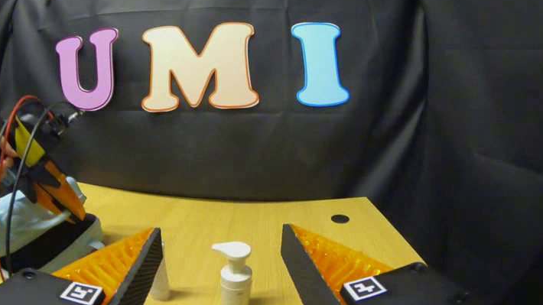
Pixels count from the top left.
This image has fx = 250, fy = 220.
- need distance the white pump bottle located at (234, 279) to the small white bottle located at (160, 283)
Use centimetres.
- 15.7 cm.
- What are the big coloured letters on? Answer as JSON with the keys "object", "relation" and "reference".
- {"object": "big coloured letters", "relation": "on", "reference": "black cloth backdrop"}
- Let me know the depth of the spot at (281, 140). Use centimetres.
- 79.6 cm.
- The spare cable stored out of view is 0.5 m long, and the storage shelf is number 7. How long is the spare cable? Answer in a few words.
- 0.5 m
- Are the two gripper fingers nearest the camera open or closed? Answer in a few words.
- Open, with a gap between them.
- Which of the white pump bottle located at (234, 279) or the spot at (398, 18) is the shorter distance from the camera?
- The white pump bottle located at (234, 279).
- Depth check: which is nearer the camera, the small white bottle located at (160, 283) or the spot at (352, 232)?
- The small white bottle located at (160, 283).
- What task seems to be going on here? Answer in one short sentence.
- The gripper seems to be reaching for a white pump bottle.
